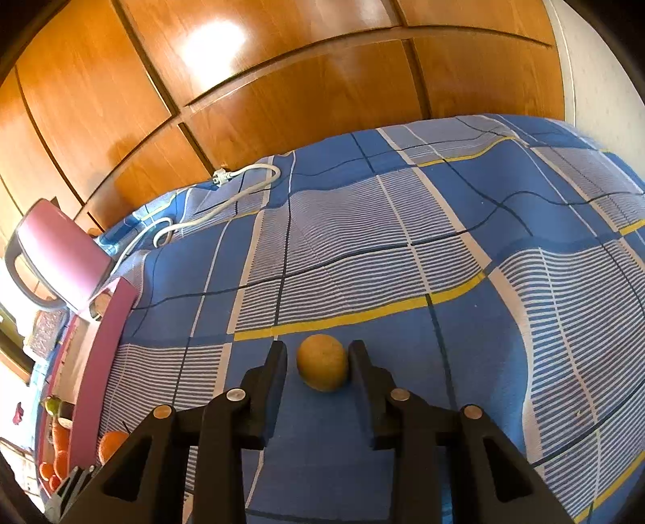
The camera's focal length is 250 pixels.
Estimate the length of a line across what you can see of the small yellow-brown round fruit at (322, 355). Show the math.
Real span ≈ 2.8 cm
Endpoints: (322, 333), (322, 392)
Span in the image = 392 − 333 = 59 px
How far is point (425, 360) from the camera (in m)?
0.10
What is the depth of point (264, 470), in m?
0.09
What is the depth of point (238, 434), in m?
0.06
